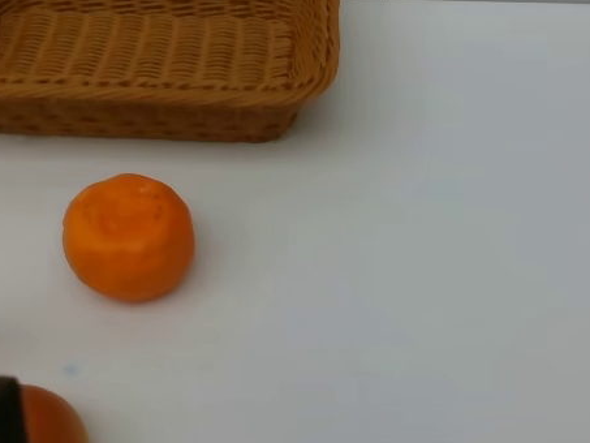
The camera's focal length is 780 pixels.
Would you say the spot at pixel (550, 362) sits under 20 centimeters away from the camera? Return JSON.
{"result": false}
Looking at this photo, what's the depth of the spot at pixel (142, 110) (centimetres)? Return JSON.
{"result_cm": 50.6}
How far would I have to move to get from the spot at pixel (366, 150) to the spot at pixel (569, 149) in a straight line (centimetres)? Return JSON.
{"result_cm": 13.9}
